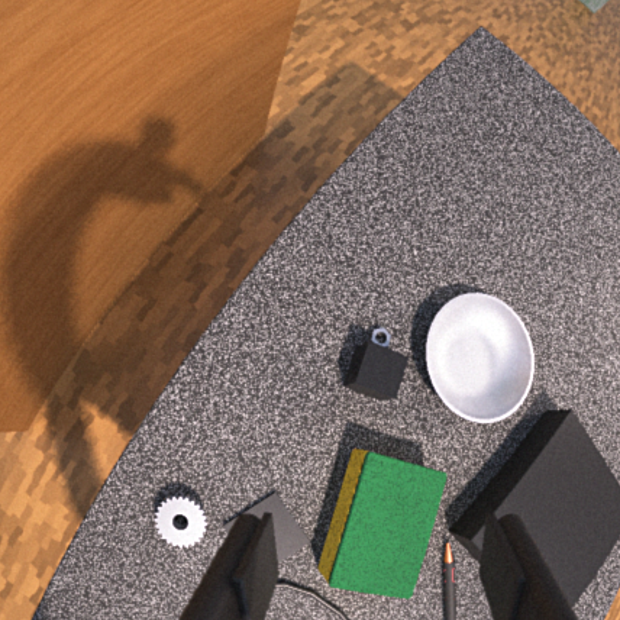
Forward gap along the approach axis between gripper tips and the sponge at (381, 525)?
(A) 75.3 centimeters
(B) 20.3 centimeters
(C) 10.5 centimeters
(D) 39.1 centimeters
(B) 20.3 centimeters
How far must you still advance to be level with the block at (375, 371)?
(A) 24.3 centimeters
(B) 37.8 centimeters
(A) 24.3 centimeters
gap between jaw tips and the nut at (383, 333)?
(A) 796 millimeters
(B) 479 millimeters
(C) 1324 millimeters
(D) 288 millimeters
(D) 288 millimeters
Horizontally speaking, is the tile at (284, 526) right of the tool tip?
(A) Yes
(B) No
(B) No
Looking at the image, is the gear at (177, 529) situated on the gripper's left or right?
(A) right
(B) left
(B) left
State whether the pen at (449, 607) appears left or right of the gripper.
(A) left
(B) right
(B) right
